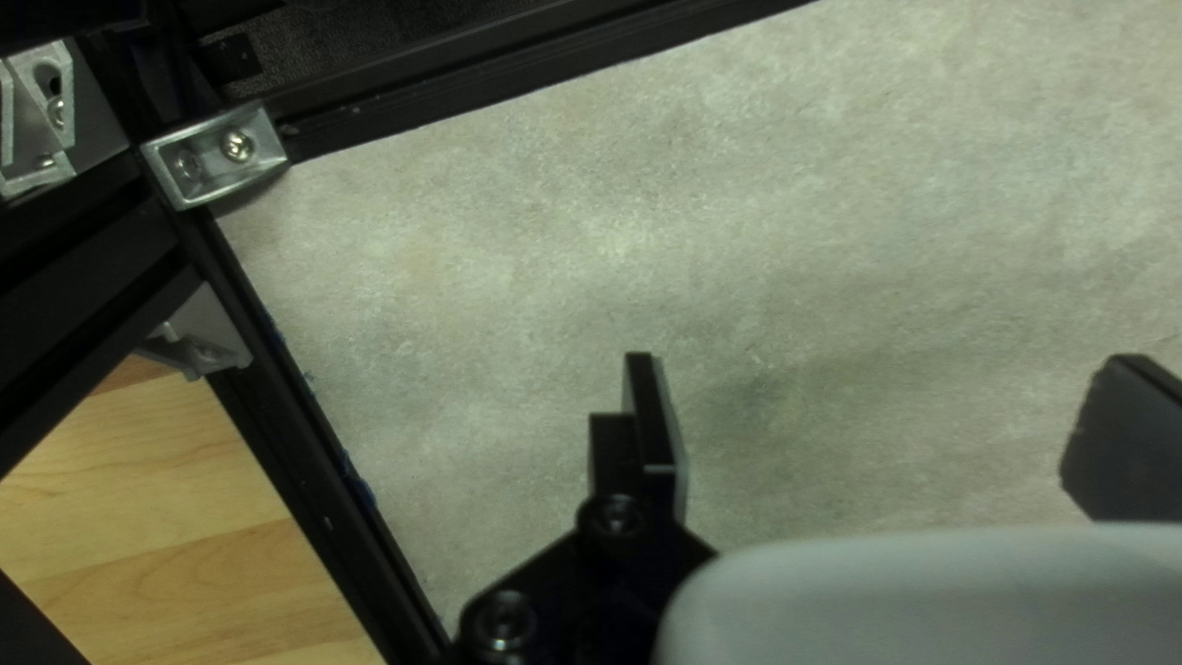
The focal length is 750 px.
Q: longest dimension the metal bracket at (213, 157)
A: Approximately 3.4 cm
